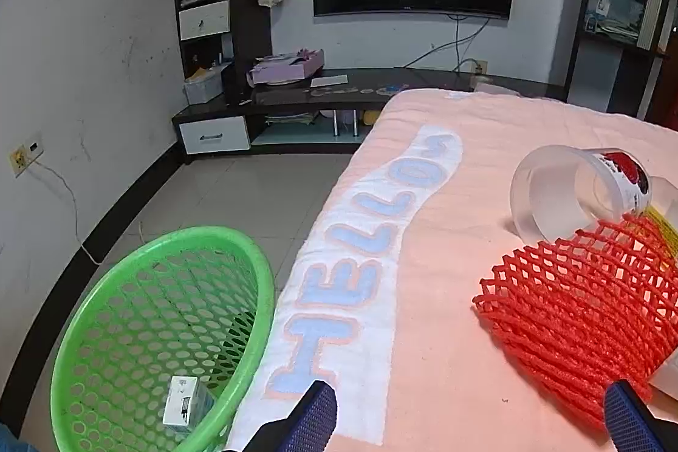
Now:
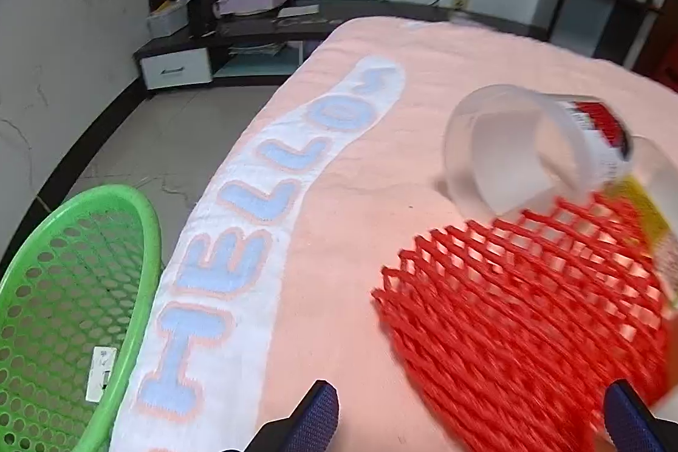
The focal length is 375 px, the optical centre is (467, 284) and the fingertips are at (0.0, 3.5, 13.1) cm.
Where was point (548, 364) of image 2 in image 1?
[610, 330]
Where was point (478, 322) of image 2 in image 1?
[557, 305]
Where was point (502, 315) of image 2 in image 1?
[573, 300]
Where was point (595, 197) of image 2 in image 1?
[627, 218]
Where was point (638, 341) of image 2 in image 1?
[668, 314]
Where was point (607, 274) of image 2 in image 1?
[641, 270]
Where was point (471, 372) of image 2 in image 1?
[558, 339]
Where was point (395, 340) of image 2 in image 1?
[496, 329]
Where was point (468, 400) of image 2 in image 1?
[557, 358]
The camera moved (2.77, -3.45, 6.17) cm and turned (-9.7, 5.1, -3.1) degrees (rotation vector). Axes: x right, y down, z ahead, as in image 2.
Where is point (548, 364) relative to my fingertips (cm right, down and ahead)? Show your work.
Match in image 1: (610, 330)
Lens distortion: small
Without the rotation = (610, 330) rotated by (9.7, -5.1, 3.1) degrees = (571, 272)
Shift in y = 272 − 364 = -92 px
Pixels from centre = 272 − 284 = -12 px
Depth = (focal length × move down − pixels from centre × move ahead) / shift = (375 × (-3.45) − (-12) × 6.17) / (-92) = (-1293.75 − (-74.04)) / (-92) = -1219.71 / (-92) = 13.3 cm
Right of the camera = (x − centre x) × depth / focal length = (548 − 467) × 13.3 / 375 = 2.9 cm
Down from the camera = (y − centre y) × depth / focal length = (364 − 284) × 13.3 / 375 = 2.8 cm
From the fingertips = (right, down, depth) − fingertips = (2.9, 2.8, 13.3) − (0.0, 3.5, 13.1) = (2.9, -0.7, 0.2) cm
Between the fingers? maybe
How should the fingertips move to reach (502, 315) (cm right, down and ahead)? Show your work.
Match in image 1: (573, 300)
Lens distortion: small
Without the rotation = (573, 300) rotated by (9.7, -5.1, 3.1) degrees = (539, 241)
Shift in y = 241 − 315 = -74 px
Pixels from centre = 241 − 284 = -43 px
Depth = (focal length × move down − pixels from centre × move ahead) / shift = (375 × (-3.45) − (-43) × 6.17) / (-74) = (-1293.75 − (-265.31)) / (-74) = -1028.44 / (-74) = 13.9 cm
Right of the camera = (x − centre x) × depth / focal length = (502 − 467) × 13.9 / 375 = 1.3 cm
Down from the camera = (y − centre y) × depth / focal length = (315 − 284) × 13.9 / 375 = 1.1 cm
From the fingertips = (right, down, depth) − fingertips = (1.3, 1.1, 13.9) − (0.0, 3.5, 13.1) = (1.3, -2.4, 0.8) cm
Between the fingers? no
